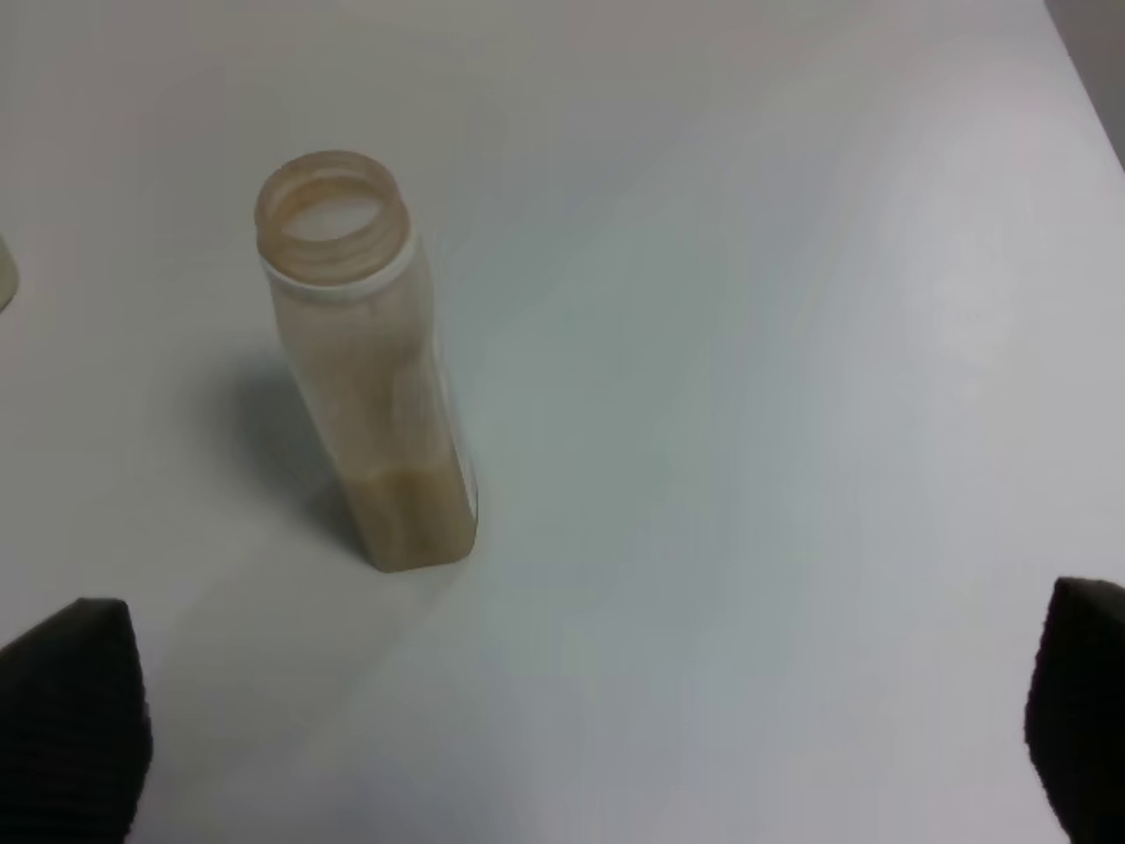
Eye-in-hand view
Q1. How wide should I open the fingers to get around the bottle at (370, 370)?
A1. about 1.6 inches

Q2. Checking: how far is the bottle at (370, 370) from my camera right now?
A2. about 11.2 inches

